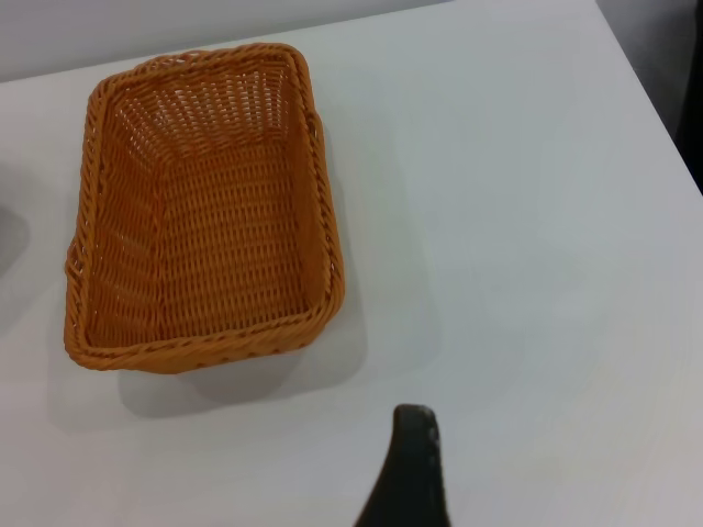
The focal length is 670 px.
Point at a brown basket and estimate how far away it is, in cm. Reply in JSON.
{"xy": [203, 262], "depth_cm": 60.0}
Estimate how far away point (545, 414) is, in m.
0.485
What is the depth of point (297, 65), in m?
0.602
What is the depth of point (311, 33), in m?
0.748
